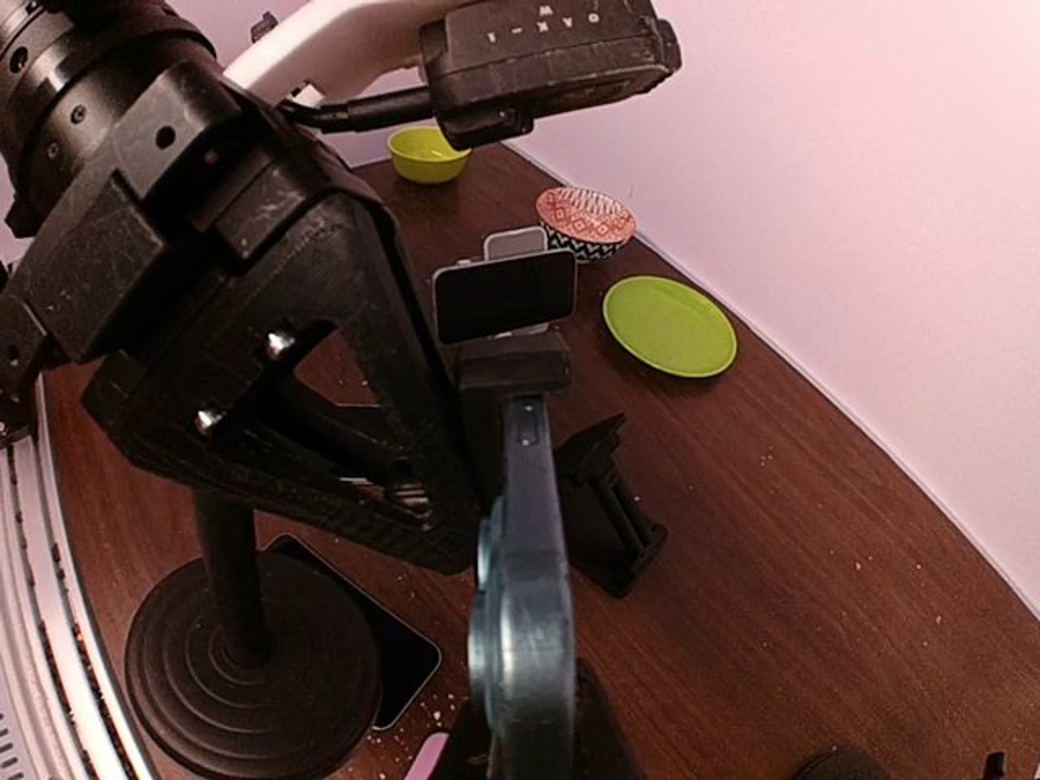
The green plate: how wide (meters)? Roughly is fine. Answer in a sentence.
The span of the green plate from edge to edge is 0.15 meters.
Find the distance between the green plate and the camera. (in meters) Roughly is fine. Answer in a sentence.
The green plate sits 0.59 meters from the camera.
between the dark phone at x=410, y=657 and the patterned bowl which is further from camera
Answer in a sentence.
Of the two, the dark phone at x=410, y=657 and the patterned bowl, the farther is the patterned bowl.
